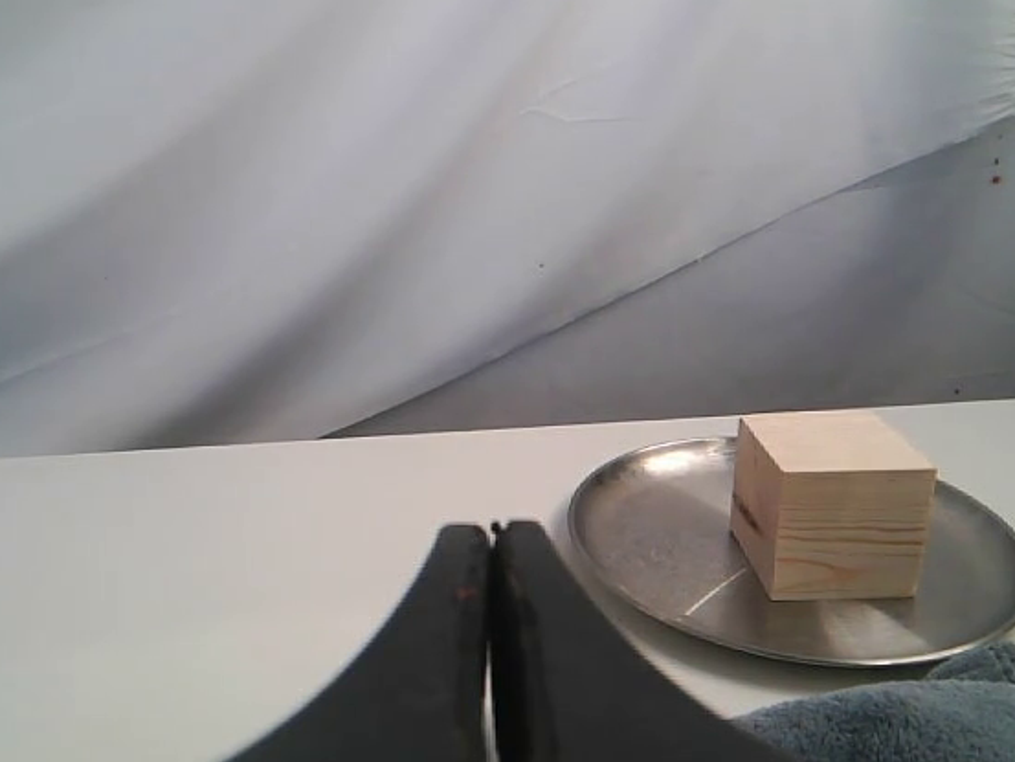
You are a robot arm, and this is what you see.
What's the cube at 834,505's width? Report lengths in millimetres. About 88 mm.
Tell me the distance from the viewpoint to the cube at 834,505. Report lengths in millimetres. Somewhere near 372 mm.
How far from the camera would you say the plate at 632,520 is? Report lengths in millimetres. Maybe 463 mm.
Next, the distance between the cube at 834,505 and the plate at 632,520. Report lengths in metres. 0.115 m
